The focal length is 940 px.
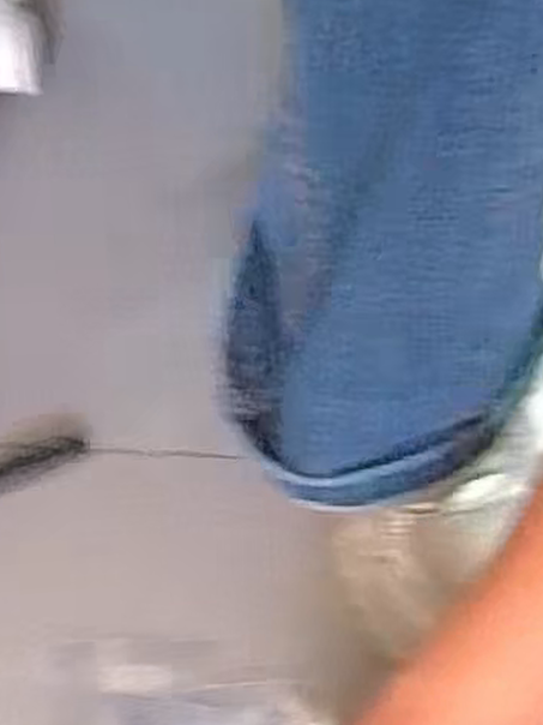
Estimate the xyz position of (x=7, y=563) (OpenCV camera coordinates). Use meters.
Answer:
(-0.119, 0.091, 0.417)

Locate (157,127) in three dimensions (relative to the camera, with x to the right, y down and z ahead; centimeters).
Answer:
(-6.4, -13.1, 54.7)

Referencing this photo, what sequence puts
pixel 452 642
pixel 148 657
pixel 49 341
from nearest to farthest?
pixel 452 642 → pixel 148 657 → pixel 49 341

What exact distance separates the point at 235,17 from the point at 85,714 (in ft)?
1.299

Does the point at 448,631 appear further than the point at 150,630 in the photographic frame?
No

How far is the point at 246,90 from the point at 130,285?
0.132 metres

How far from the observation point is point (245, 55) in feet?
1.833

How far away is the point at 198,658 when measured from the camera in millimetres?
391

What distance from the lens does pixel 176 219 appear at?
527 mm

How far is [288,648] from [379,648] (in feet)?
0.131

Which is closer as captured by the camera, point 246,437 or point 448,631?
point 448,631

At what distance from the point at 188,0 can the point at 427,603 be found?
38.2 cm

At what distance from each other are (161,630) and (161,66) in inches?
12.82

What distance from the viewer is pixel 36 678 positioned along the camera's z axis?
0.390m

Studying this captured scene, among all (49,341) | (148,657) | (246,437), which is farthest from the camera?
(49,341)

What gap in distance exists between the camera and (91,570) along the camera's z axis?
0.416 meters

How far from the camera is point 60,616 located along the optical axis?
405 mm

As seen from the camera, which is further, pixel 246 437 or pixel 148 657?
pixel 148 657

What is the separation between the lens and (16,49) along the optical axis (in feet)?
1.723

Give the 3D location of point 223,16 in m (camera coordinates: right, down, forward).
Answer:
(-0.027, -0.199, 0.568)

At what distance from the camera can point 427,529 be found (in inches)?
14.03

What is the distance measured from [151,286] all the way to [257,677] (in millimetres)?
225

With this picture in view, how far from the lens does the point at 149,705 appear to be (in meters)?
0.381
